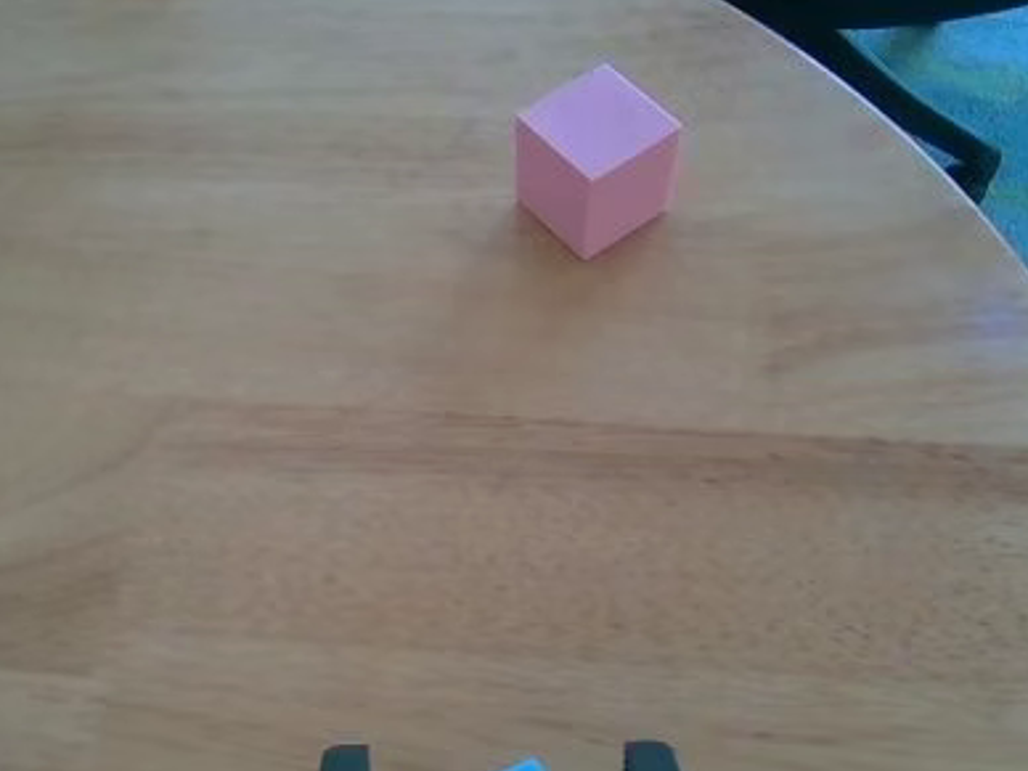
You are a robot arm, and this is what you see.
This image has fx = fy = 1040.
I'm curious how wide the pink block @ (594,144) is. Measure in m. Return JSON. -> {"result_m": 0.04}
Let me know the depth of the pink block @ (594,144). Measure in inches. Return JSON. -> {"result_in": 10}
